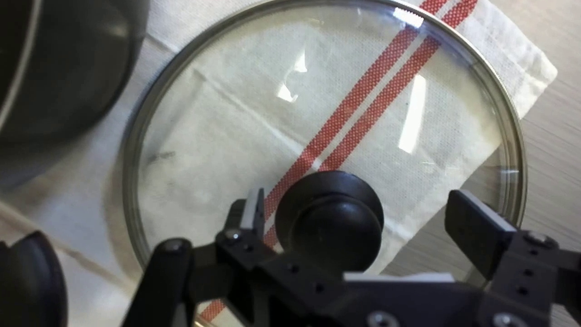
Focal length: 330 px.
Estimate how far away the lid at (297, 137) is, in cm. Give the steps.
Actual size ~ 24.0 cm
Edges: (130, 135), (521, 141)
Size in pixels = sqrt((521 - 130)**2 + (141 - 135)**2) = 391 px
Depth = focal length * actual size / size in pixels = 330 * 24.0 / 391 = 20.3 cm
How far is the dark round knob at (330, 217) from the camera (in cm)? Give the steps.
Actual size ~ 5.8 cm
Edges: (284, 195), (380, 242)
Size in pixels = sqrt((380 - 284)**2 + (242 - 195)**2) = 107 px
Depth = focal length * actual size / size in pixels = 330 * 5.8 / 107 = 17.9 cm
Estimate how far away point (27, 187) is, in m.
0.20
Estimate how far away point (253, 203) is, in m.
0.14
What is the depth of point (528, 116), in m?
0.20
